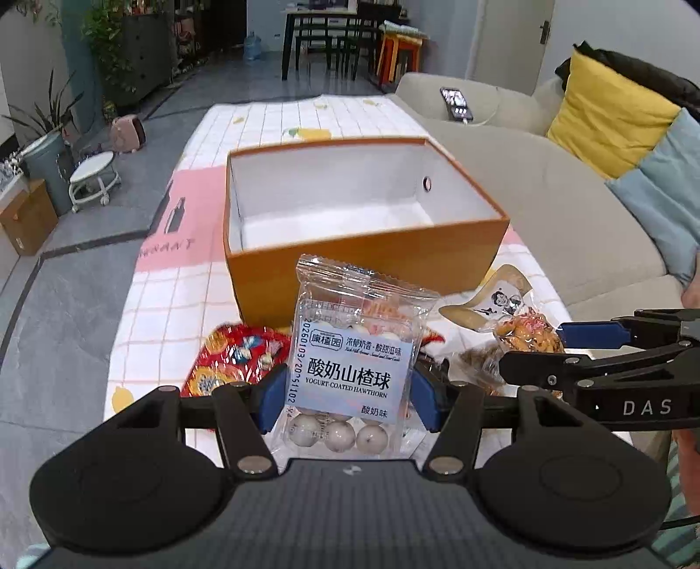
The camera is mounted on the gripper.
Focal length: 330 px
How far into the scene is the point at column 385, row 403, counting from the camera?
=> 14.2 cm
How far into the scene is the open orange box at column 365, row 250, counting from the camera?
=> 29.4 cm
How far into the scene is the phone at column 457, row 103, counting from the camera?
=> 89.4 cm
How far into the scene is the point at column 397, row 399, counting from the camera?
=> 14.2 cm
How far into the scene is the point at column 285, row 306, counting from the camera?
=> 32.0 cm
How far into the scene is the beige sofa at column 569, row 210, counting from the camera?
=> 58.4 cm
